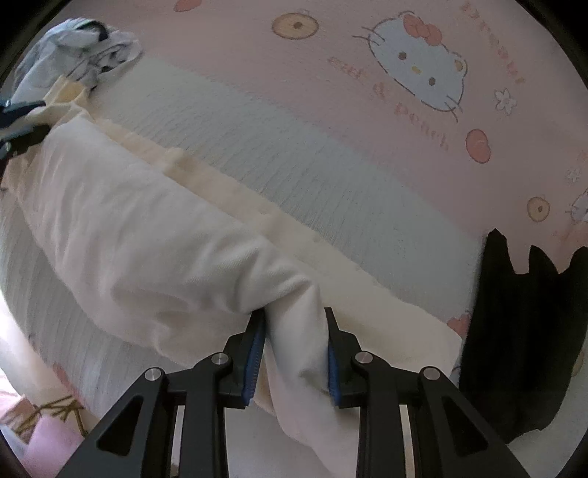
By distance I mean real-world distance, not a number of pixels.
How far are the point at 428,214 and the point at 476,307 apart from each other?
0.484 ft

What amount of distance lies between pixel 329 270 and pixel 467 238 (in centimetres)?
22.1

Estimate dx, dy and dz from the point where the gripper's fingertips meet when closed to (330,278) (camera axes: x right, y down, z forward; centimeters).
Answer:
(3.0, -1.4, 5.2)

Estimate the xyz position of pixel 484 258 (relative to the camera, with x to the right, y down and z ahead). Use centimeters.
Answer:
(27.8, 1.0, 23.9)

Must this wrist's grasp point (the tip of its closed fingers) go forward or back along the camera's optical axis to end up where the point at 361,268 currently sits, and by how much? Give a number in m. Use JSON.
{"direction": "forward", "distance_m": 0.062}

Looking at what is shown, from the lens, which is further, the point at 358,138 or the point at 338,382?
the point at 358,138

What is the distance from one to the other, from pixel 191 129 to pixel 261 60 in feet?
0.464

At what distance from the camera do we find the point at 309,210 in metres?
0.190

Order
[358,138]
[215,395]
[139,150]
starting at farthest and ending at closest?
[358,138] > [139,150] > [215,395]

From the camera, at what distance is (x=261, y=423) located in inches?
5.82

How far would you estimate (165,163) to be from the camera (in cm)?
15.9

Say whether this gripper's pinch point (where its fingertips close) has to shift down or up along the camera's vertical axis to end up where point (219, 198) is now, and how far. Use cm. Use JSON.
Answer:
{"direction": "up", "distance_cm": 7.8}

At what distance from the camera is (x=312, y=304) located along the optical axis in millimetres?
98

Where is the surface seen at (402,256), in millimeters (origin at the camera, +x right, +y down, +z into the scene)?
(110, 6, 206)

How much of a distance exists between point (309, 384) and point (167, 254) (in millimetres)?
88

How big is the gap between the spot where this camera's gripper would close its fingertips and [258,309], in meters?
0.028

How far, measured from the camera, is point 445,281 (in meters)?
0.217

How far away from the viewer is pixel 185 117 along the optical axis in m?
0.180

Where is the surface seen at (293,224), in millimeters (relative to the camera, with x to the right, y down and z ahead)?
(1, -22, 184)

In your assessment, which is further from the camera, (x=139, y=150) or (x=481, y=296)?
(x=481, y=296)

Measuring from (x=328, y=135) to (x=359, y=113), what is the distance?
0.065m

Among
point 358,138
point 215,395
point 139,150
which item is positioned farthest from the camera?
point 358,138

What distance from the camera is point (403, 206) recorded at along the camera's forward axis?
0.218 metres

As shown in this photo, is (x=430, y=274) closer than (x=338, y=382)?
No

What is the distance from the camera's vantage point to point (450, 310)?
212 mm

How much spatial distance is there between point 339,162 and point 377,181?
0.147 feet

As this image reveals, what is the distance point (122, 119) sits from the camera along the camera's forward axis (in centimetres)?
16.2
